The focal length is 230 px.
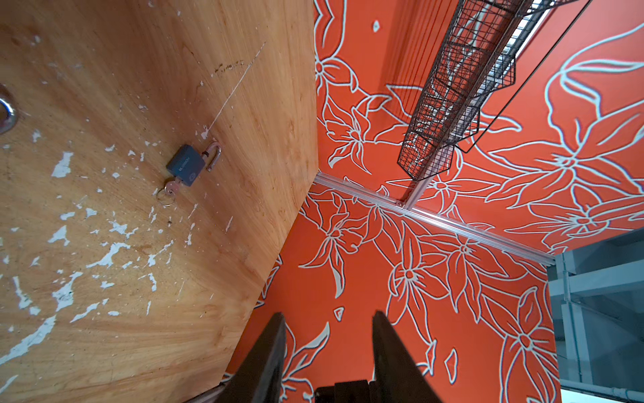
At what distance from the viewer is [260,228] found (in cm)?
55.6

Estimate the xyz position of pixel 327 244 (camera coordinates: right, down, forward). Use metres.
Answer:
(0.001, 0.183, 0.872)

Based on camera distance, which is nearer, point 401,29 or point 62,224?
point 62,224

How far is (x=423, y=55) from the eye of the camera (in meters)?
0.494

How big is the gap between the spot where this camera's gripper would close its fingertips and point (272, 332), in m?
0.024

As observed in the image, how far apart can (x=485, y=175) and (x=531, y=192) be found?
0.134 metres

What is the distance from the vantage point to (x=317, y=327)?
739 millimetres

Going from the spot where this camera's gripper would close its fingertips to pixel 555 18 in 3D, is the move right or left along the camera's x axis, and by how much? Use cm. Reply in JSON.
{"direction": "right", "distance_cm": 37.5}

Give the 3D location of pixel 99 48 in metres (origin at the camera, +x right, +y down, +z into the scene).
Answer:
(-0.173, -0.103, 0.171)

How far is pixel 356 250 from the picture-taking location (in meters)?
0.862

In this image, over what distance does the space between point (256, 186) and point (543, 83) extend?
60.5 centimetres

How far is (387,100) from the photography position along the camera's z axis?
60.8 cm

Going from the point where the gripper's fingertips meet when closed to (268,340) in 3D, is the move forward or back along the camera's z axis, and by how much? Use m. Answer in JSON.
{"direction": "back", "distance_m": 0.019}

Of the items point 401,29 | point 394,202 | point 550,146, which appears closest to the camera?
point 401,29

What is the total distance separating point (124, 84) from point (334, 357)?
78.1 cm

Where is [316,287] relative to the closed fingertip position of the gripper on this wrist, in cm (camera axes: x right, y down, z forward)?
(-3.9, 25.8, 70.5)

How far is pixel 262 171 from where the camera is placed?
0.475 metres

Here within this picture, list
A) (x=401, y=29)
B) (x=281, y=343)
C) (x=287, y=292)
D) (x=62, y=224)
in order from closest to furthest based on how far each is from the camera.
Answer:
1. (x=281, y=343)
2. (x=62, y=224)
3. (x=401, y=29)
4. (x=287, y=292)

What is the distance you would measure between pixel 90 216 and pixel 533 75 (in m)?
0.697

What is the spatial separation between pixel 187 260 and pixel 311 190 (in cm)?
67.7

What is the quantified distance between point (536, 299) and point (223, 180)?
103.5 centimetres

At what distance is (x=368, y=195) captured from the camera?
0.959 metres

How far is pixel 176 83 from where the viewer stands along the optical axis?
23.8 cm

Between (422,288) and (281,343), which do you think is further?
(422,288)

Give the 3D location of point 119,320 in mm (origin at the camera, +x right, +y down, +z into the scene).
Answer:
(-237, 135, 257)

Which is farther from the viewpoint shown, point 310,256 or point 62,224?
point 310,256

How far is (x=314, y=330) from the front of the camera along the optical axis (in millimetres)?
734
